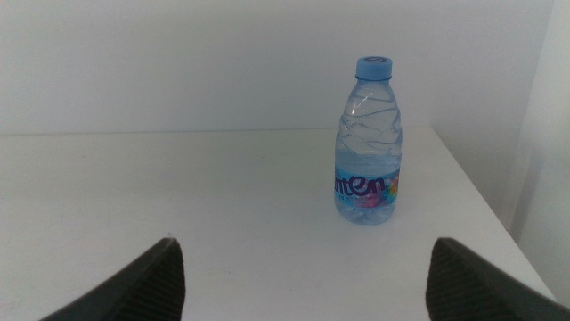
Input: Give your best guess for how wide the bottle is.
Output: roughly 6.0 cm
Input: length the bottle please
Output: roughly 16.5 cm
